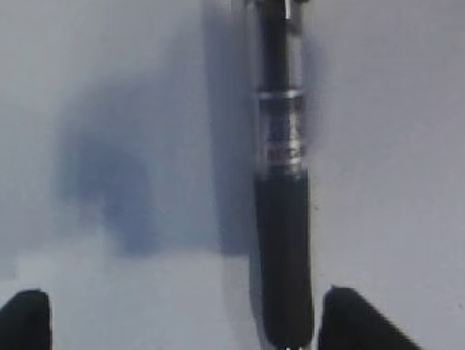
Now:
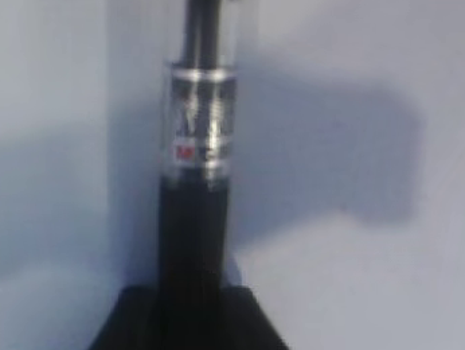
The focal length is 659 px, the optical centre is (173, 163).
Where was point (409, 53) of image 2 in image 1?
[366, 84]
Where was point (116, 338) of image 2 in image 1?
on the gripper
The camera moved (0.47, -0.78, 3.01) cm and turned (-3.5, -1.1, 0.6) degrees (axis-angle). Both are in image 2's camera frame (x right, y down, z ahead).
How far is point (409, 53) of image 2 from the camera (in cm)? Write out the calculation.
In image 1: (366, 84)
Lens distortion: small
With the camera's turn undone = (366, 84) rotated by (3.5, 1.1, -0.6) degrees = (381, 40)
Parallax in x = 381 - 409 = -28 px
Pixels from centre = 381 - 173 = 208 px
Depth = (focal length · move right - pixels from centre · move ahead) / parallax = (659 · 0.47 - 208 · 3.01) / (-28) = (309.73 - 626.08) / (-28) = -316.35 / (-28) = 11.3 cm
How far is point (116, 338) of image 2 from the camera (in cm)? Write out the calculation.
In image 1: it moves with the camera, so can't triangulate
Depth by eye ≈ 9.8 cm
